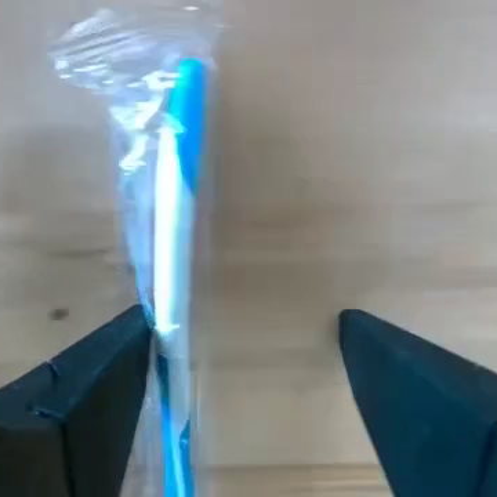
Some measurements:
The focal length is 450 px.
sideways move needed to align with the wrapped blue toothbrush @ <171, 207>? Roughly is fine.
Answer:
For the wrapped blue toothbrush @ <171, 207>: 16 millimeters to the left.
